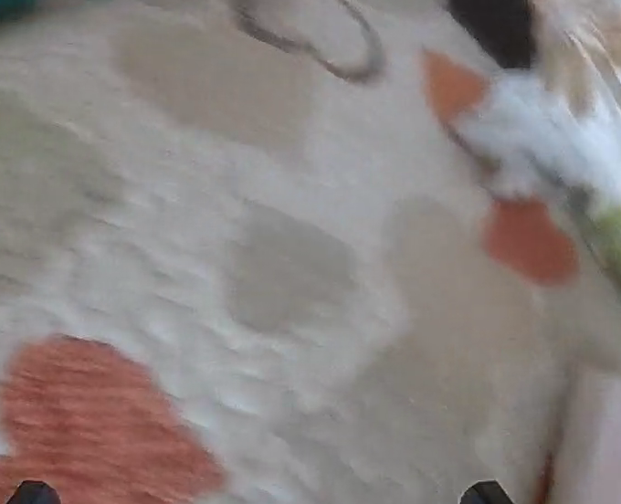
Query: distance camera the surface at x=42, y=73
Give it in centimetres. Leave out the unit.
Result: 24.1
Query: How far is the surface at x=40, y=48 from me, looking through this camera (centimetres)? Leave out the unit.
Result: 24.9
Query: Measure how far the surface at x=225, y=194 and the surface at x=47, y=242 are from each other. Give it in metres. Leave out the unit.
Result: 0.086
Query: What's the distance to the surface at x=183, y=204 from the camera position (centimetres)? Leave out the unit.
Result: 24.3
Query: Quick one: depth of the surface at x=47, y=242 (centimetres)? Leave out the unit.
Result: 20.2
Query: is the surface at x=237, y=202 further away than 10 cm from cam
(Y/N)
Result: Y
